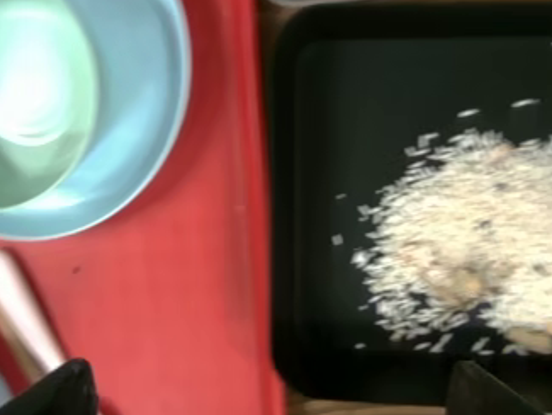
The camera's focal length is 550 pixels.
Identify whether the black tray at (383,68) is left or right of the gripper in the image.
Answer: right
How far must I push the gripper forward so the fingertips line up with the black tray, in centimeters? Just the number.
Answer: 20.8
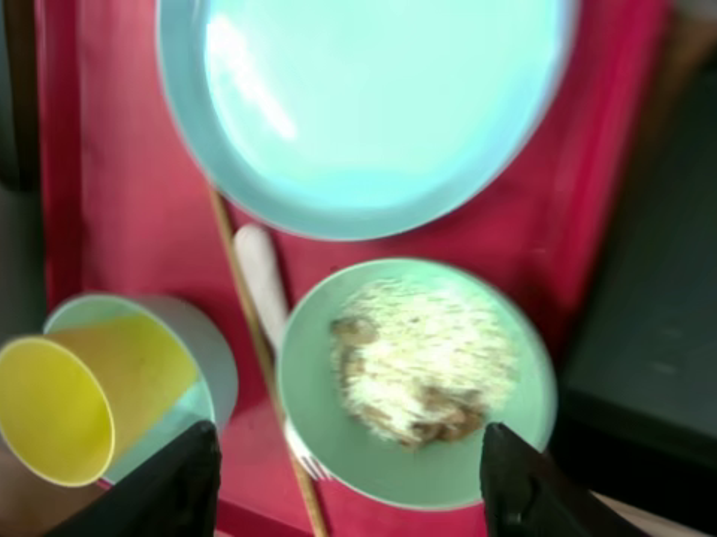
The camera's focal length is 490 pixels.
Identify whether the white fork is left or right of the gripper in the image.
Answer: left
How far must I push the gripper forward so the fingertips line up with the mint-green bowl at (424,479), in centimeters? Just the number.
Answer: 10.3
